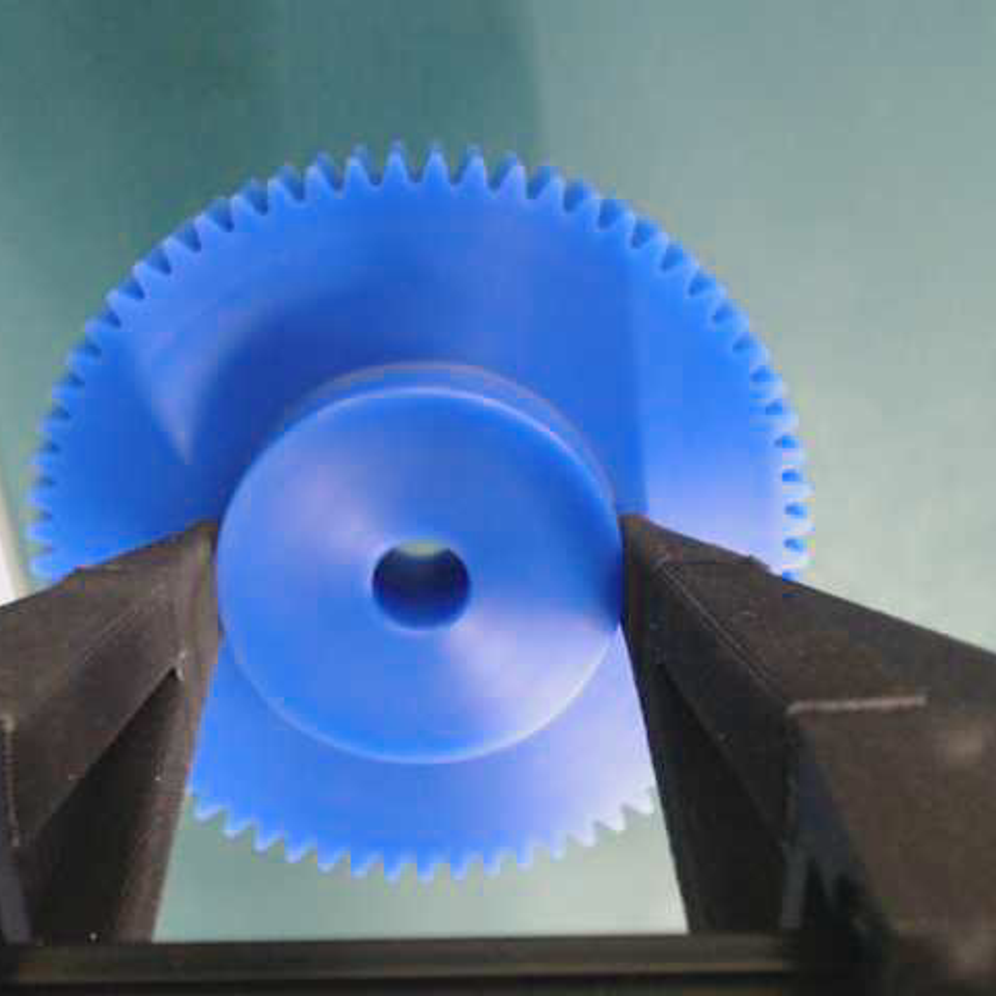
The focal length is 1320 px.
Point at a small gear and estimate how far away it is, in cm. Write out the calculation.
Pixel: (418, 584)
Endpoints: (228, 199), (631, 806)
Span in pixels = √((631 - 228)² + (806 - 199)²) = 729 px
Physical span ≈ 9.4 cm
Depth = focal length × physical span / span in pixels = 1320 × 9.4 / 729 = 17.0 cm
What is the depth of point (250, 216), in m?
0.157
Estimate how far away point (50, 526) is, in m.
0.170
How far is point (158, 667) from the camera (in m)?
0.134
